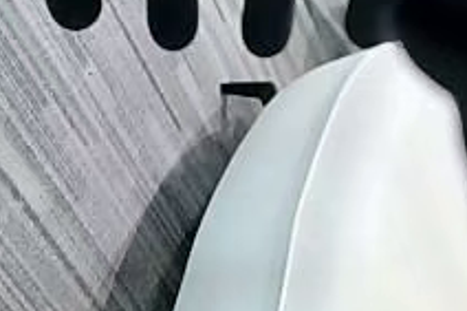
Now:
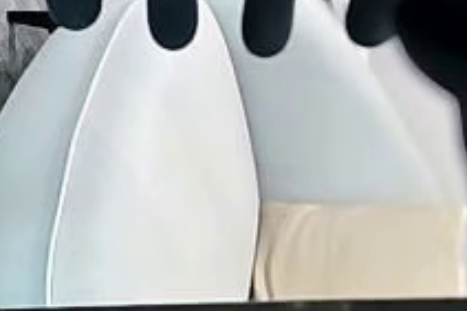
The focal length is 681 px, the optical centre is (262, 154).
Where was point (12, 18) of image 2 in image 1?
[225, 90]
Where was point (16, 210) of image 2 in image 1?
[230, 284]
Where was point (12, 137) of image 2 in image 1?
[223, 210]
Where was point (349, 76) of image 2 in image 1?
out of view
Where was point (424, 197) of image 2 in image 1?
out of view
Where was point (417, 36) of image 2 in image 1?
on the gripper
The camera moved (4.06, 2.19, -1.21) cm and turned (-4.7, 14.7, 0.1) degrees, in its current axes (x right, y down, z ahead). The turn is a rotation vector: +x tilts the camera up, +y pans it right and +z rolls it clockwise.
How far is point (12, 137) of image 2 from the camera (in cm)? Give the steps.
Same point in image 1: (223, 210)
Lens distortion: small
Corrected for the turn = (223, 210) rotated by (4.7, -14.7, -0.1) degrees = (41, 155)
Disparity in x = 41 - 12 = 29 px
Pixels from centre = 41 - 262 = -221 px
Depth = (focal length * move right - pixels from centre * move ahead) / disparity = (681 * 4.06 - (-221) * (-1.21)) / 29 = (2764.86 - 267.41) / 29 = 2497.45 / 29 = 86.1 cm
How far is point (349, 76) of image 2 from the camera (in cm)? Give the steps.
Same point in image 1: out of view, so can't triangulate
Depth by eye: about 113.2 cm
